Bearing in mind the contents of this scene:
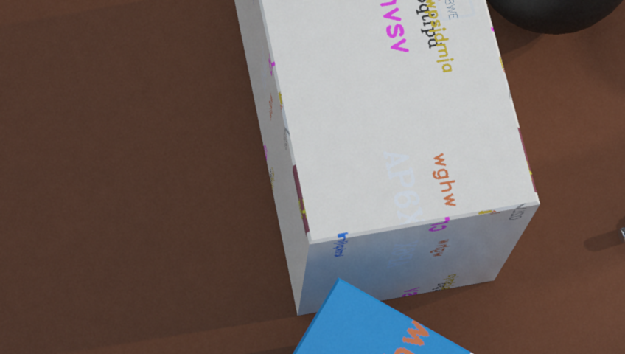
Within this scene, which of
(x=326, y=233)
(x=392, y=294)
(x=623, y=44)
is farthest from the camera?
(x=623, y=44)

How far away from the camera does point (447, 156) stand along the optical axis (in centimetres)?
39.6

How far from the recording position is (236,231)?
46.5cm

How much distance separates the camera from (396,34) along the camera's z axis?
409 millimetres

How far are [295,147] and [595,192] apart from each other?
0.129 m

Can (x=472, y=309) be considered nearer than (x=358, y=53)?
No

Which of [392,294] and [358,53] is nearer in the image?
[358,53]

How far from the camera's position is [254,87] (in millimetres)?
472

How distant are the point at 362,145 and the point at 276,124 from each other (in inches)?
1.42

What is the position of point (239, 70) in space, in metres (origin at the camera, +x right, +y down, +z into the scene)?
(-0.025, -0.036, 0.485)

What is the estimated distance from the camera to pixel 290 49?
15.95 inches

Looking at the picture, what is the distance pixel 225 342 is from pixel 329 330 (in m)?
0.078

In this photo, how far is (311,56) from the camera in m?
0.405

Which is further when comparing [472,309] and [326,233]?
[472,309]

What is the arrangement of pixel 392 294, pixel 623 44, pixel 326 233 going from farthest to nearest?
1. pixel 623 44
2. pixel 392 294
3. pixel 326 233

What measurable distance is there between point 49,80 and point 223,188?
0.070m

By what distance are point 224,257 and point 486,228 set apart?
96 millimetres

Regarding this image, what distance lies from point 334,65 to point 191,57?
9.5 cm

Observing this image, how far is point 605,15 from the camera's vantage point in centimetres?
47.1

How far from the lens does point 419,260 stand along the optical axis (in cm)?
42.3

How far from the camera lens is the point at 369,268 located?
0.420 metres

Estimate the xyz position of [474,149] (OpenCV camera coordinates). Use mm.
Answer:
(45, -8, 397)

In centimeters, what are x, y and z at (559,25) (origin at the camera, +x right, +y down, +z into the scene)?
(8.0, -4.9, 46.6)
